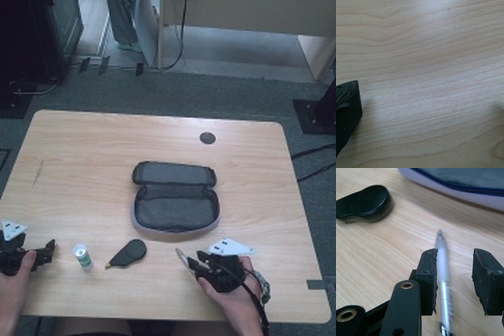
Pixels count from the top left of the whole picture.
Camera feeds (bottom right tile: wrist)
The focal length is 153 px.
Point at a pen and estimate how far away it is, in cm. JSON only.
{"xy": [444, 273], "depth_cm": 13.4}
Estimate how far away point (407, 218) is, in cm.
17.6
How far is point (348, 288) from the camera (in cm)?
14.7
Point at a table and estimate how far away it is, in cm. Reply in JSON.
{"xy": [347, 265], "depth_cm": 15.9}
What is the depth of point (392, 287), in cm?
14.0
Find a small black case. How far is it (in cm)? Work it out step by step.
Pixel: (360, 202)
Opposite edges: (337, 218), (391, 196)
Size in the image = √((391 − 337)² + (218 − 196)²) = 58 px
True size ≈ 6.7 cm
Depth = focal length × true size ÷ size in the image = 153 × 6.7 ÷ 58 = 17.7 cm
